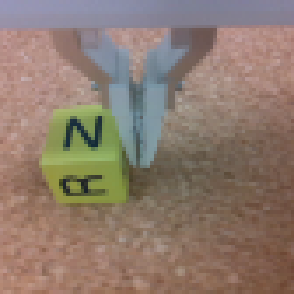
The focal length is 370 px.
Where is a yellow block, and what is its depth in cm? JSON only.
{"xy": [85, 159], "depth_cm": 17.7}
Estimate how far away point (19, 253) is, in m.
0.168
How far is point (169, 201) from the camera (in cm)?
18.1
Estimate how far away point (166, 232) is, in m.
0.170
